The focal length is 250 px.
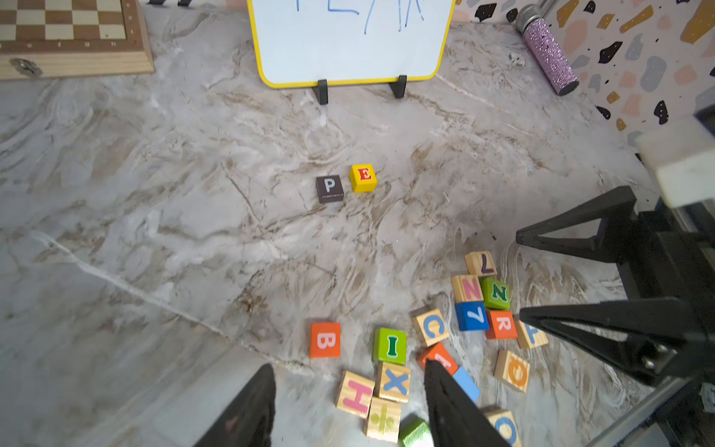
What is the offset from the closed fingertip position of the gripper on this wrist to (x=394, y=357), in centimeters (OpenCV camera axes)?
(4.0, 6.4, 15.1)

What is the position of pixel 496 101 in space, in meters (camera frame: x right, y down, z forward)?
(0.281, -0.240, 0.490)

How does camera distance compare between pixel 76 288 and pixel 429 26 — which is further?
pixel 429 26

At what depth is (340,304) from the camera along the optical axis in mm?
275

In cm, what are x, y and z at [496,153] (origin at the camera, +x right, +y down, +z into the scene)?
(24.5, -12.7, 42.9)

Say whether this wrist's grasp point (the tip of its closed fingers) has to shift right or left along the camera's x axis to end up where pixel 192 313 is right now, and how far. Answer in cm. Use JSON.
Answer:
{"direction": "left", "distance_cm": 15.5}

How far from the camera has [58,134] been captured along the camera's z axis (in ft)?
0.921

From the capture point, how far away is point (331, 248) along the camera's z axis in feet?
0.977

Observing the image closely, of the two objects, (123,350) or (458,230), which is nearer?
(123,350)

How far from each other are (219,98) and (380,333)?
35.7 centimetres

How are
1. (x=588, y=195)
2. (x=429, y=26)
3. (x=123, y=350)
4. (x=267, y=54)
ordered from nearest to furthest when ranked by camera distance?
(x=123, y=350)
(x=267, y=54)
(x=429, y=26)
(x=588, y=195)

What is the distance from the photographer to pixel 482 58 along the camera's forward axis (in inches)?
21.32

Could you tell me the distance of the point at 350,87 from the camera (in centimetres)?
41.6

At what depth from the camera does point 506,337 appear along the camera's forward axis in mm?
285

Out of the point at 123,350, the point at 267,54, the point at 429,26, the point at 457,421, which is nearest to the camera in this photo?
the point at 457,421

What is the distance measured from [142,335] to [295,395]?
14.8 cm

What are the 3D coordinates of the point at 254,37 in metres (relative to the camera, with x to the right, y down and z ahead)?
(-0.124, -0.228, 0.314)

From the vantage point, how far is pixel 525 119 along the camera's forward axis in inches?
19.16

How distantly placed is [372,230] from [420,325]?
0.118 meters

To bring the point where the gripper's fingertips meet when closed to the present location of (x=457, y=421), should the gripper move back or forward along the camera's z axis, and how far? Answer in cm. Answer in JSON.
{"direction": "back", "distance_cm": 3.0}

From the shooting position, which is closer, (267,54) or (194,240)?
(194,240)

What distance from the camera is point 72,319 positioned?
0.220 meters

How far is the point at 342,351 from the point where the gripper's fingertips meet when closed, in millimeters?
174

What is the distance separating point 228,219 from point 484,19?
770 mm

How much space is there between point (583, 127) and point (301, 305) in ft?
2.143

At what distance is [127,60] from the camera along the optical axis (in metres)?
0.316

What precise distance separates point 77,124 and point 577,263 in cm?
67.4
